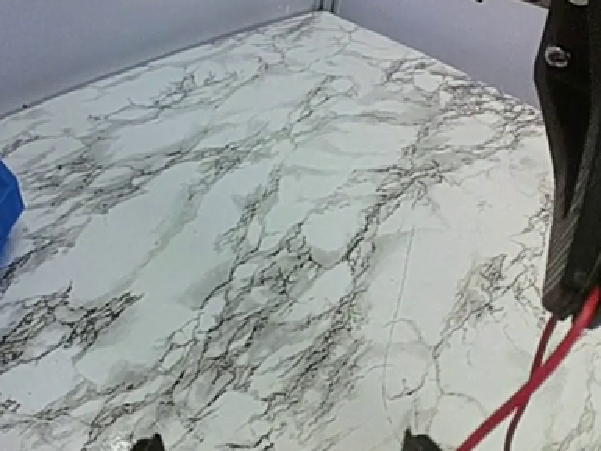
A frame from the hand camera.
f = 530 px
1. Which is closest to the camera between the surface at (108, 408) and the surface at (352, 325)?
the surface at (108, 408)
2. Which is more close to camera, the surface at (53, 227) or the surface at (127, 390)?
the surface at (127, 390)
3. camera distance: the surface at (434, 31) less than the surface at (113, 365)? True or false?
false
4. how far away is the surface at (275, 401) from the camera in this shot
32.7 centimetres
